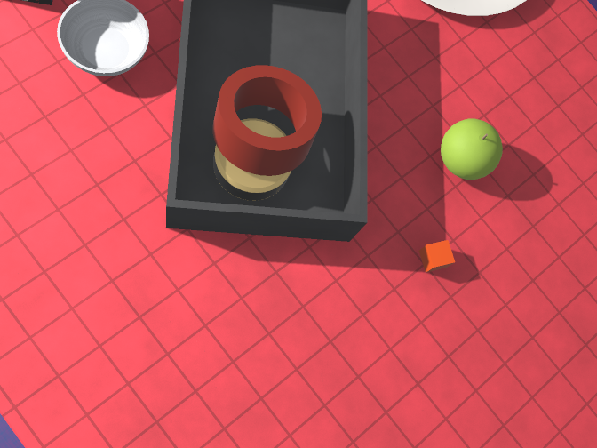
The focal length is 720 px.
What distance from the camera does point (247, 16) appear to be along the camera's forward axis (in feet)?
2.81

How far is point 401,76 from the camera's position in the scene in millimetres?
876

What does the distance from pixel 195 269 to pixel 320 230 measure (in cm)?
13.8

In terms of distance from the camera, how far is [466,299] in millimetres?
809

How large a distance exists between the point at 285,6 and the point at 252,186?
249 millimetres

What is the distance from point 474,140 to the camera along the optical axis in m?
0.80

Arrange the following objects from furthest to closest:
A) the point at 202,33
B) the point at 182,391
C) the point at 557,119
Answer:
the point at 557,119 > the point at 202,33 > the point at 182,391

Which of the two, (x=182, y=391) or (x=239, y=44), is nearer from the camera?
(x=182, y=391)

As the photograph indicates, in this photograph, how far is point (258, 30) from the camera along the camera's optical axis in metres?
0.85

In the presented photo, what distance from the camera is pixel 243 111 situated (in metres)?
0.82

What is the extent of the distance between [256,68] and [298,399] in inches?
13.63

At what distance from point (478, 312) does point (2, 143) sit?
0.54 meters

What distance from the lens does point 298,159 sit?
75.5cm

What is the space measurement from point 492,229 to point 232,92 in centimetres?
34.1

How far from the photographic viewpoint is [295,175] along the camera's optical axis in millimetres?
812

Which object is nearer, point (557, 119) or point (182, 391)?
point (182, 391)

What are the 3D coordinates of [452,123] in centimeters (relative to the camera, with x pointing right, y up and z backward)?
(18.7, 12.2, -87.0)

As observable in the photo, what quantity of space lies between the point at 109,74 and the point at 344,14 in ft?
0.96

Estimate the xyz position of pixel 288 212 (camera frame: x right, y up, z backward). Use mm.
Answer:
(-10, 12, -721)

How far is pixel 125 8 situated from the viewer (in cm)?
80.7

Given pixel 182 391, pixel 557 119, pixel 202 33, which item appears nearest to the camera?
pixel 182 391

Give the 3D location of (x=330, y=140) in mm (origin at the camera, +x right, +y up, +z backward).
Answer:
(37, 95, -831)
